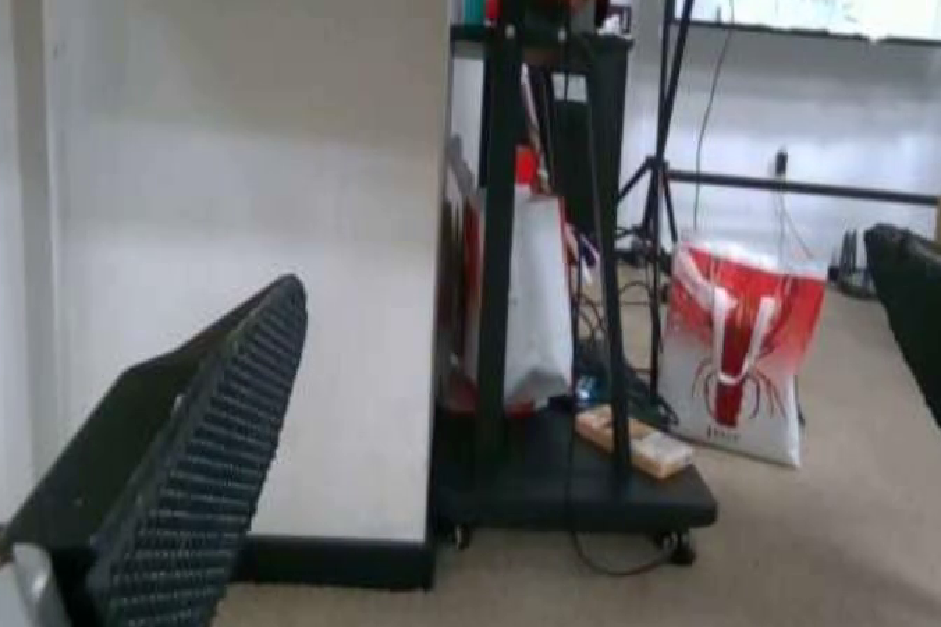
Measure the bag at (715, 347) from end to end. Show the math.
Actual size ≈ 26.2 cm
Endpoints: (664, 340), (802, 360)
Apparent size = sqrt((802 - 664)^2 + (360 - 340)^2) = 139 px
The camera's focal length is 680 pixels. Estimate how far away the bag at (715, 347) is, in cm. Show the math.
Depth = focal length * actual size / apparent size = 680 * 26.2 / 139 = 128.2 cm
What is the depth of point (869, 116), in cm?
298.3
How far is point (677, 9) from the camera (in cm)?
260.5
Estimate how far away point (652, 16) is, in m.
2.73
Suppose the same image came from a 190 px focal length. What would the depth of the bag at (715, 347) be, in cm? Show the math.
Depth = focal length * actual size / apparent size = 190 * 26.2 / 139 = 35.8 cm
